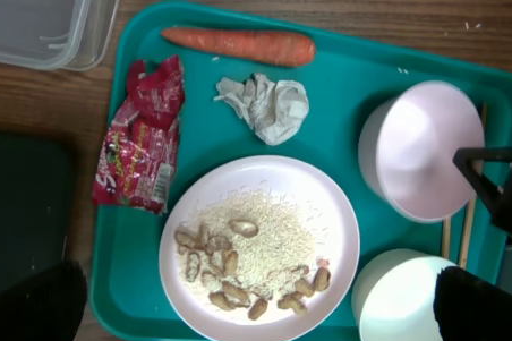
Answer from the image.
**Question:** Asked which side of the orange carrot the red wrapper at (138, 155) is on, which answer would be the truth, right or left?
**Answer:** Left.

**Question:** Suppose a robot must pull the red wrapper, not push it, so it lines up with the image centre. Which side of the red wrapper should the gripper hold, right or left?
**Answer:** Right.

**Question:** Pushing the white bowl at (425, 125) rightward: does that bring it nearer the image centre?
**Answer:** No.

